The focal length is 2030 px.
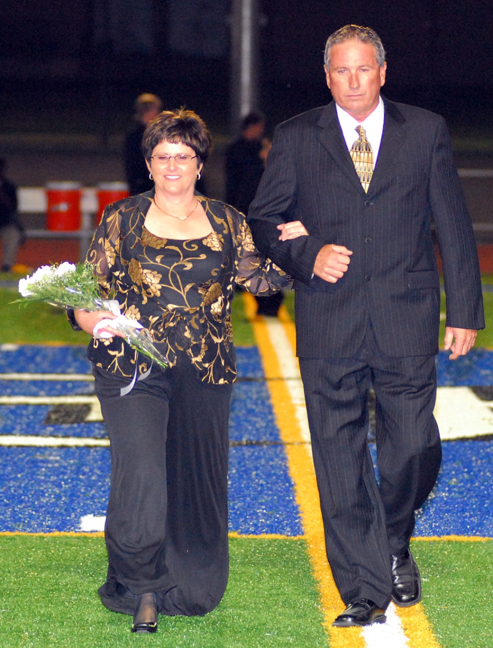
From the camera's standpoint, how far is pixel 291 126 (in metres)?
7.91

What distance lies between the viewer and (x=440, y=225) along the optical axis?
7703 mm

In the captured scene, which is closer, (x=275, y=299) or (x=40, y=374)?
(x=40, y=374)

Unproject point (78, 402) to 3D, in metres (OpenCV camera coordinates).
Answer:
(-1.24, 0.58, 14.96)

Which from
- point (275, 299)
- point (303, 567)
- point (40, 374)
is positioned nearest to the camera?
point (303, 567)

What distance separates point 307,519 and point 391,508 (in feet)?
6.87

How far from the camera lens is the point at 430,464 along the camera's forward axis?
7918mm

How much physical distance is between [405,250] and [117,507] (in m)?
1.49

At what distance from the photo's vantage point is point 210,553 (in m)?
7.88

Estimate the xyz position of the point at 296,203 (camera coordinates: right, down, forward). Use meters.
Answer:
(0.20, -0.48, 8.00)

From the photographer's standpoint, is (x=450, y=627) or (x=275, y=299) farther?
(x=275, y=299)

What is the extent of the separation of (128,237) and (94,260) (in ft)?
0.60

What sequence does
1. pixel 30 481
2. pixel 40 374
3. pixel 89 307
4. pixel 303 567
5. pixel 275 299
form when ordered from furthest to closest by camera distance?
pixel 275 299
pixel 40 374
pixel 30 481
pixel 303 567
pixel 89 307

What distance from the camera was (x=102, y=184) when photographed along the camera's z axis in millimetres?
28187

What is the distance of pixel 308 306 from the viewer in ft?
26.0

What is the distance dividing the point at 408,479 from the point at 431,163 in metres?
1.24

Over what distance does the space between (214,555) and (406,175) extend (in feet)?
5.40

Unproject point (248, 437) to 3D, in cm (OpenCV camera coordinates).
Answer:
(1, 73, 1309)

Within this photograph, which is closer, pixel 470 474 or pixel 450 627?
pixel 450 627

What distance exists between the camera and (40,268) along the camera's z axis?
7.46 meters

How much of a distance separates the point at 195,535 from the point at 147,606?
1.50ft

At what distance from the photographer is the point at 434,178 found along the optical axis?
7676 millimetres

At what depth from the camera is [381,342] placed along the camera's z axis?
772cm
